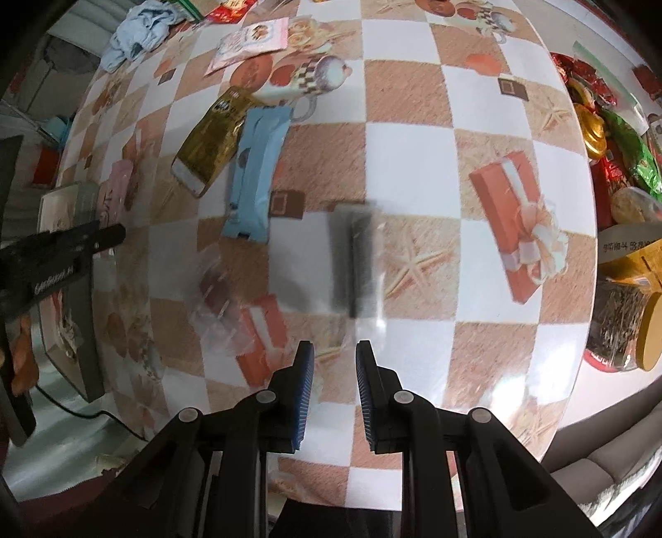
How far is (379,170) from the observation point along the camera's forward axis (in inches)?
5.19

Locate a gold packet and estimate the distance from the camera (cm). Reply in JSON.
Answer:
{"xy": [214, 141], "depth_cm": 14.3}

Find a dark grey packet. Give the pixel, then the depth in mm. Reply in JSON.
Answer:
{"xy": [356, 269], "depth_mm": 136}

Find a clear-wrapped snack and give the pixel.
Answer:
(215, 294)

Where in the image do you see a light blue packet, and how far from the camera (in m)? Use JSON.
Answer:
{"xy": [257, 174], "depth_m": 0.130}

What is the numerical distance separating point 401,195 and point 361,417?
0.439 feet

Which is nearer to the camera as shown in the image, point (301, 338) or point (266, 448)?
point (266, 448)

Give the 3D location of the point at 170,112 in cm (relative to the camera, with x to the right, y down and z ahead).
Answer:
(-14.5, -14.9, 16.0)

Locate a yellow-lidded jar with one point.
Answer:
(644, 331)

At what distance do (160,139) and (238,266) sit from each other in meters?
0.148

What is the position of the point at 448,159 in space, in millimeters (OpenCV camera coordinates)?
(66, -67, 123)

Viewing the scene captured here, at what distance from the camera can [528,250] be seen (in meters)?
0.116

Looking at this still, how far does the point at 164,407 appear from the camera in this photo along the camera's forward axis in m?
0.182

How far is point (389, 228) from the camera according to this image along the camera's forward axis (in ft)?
0.437

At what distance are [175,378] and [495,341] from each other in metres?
0.236

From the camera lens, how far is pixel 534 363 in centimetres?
11.8

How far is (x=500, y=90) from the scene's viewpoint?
0.108 m

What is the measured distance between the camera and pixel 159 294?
169mm

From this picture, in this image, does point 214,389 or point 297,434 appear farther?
point 214,389

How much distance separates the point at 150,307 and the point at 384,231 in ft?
0.622

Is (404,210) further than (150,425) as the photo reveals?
No

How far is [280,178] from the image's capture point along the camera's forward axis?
0.468 ft
